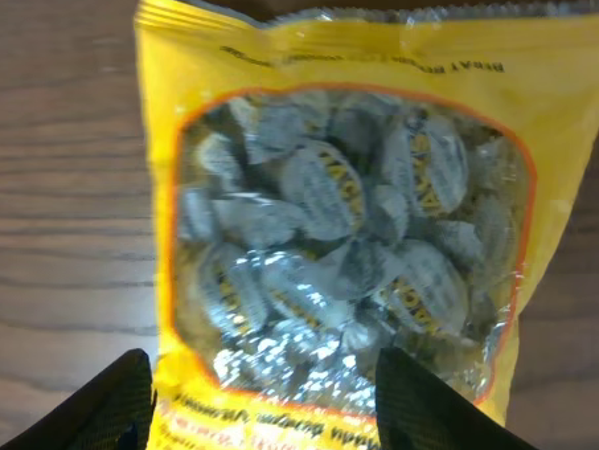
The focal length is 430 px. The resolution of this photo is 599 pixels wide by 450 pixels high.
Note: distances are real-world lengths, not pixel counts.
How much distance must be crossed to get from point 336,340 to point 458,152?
1.98 inches

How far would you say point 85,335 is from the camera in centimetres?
14.4

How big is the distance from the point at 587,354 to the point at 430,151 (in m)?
0.08

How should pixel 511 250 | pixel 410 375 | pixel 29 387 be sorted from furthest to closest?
pixel 29 387, pixel 511 250, pixel 410 375

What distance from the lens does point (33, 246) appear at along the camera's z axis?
0.14 m

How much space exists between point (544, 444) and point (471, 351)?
60 mm

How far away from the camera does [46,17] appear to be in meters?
0.12

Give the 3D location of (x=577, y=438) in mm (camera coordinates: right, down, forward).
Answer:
(82, 64, 136)

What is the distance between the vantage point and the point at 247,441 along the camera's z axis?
11.3cm

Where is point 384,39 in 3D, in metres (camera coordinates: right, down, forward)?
(0.019, -0.042, 0.099)

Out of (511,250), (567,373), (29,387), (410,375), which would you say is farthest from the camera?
(29,387)

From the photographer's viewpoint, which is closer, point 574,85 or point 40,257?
point 574,85

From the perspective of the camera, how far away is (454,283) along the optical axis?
10.0 cm

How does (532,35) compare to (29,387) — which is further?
(29,387)

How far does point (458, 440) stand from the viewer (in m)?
0.06

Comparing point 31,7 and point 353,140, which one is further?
point 31,7

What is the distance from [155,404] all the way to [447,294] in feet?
0.27

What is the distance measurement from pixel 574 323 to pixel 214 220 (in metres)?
0.10

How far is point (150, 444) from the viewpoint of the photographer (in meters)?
0.12

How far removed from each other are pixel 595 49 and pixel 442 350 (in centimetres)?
7.5

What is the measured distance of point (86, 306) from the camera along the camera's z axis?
14.1 cm

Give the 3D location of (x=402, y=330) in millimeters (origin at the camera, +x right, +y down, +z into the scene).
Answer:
(23, 24, 101)

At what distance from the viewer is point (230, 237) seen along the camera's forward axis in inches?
3.97
